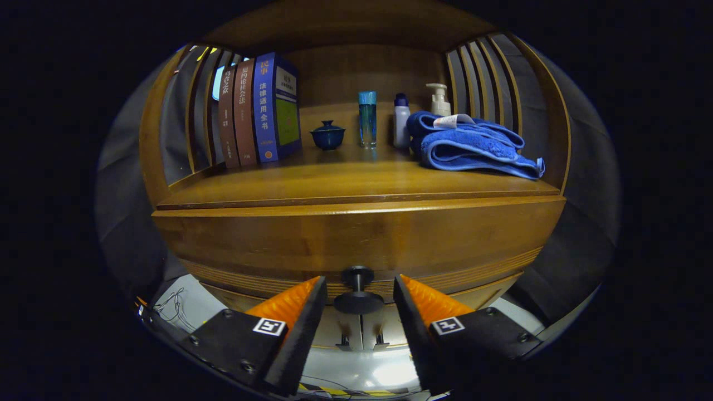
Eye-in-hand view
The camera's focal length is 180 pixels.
In camera coordinates, pixel (263, 138) has a depth of 289 mm.
In camera coordinates, the dark round drawer knob at (358, 301) has a depth of 118 mm.
In camera coordinates, pixel (407, 101) has a depth of 350 mm.
In camera coordinates, pixel (297, 245) has a depth of 133 mm.
In camera coordinates, pixel (291, 99) has a depth of 355 mm.
